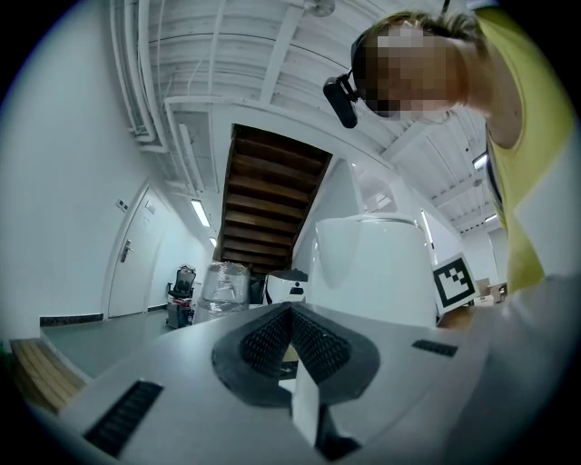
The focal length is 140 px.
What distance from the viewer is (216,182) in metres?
2.047

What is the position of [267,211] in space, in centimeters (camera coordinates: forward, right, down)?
(202.0, -34.8, -33.4)

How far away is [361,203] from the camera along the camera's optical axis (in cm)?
130.6

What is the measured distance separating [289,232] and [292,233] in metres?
0.108

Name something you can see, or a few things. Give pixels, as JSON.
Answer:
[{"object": "kettle", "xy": [372, 273]}]

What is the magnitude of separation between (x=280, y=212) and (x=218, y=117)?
1451 millimetres

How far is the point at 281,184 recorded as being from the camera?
190.5 centimetres

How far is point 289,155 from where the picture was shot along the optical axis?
1609mm

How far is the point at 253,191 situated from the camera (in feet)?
6.160

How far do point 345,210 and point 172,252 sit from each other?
375.8 cm

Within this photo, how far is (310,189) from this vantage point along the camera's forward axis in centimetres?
196.8

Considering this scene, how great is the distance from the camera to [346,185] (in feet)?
4.897

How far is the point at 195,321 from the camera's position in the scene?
1130mm

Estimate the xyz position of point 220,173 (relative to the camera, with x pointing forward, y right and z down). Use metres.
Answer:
(1.892, -1.089, -0.923)

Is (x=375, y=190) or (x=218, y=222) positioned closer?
(x=375, y=190)

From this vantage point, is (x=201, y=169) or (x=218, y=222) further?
(x=218, y=222)

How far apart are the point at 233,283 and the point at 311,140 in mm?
1823

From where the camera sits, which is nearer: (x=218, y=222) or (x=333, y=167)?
(x=333, y=167)
